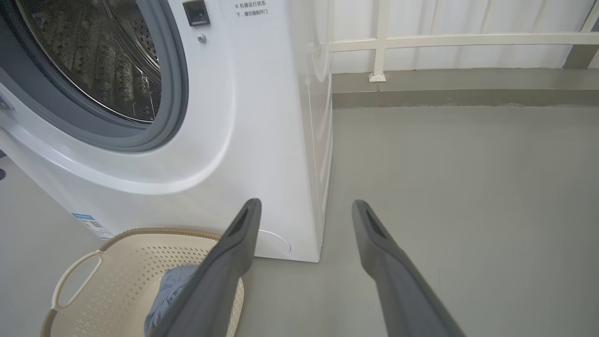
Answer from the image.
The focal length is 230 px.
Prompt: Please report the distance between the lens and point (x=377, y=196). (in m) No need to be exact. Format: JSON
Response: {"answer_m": 0.60}

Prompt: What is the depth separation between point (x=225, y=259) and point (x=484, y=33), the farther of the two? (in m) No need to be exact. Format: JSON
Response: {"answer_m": 0.77}

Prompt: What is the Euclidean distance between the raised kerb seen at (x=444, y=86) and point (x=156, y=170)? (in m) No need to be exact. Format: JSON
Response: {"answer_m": 1.01}

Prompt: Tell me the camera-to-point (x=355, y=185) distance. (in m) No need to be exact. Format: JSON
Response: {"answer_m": 0.64}

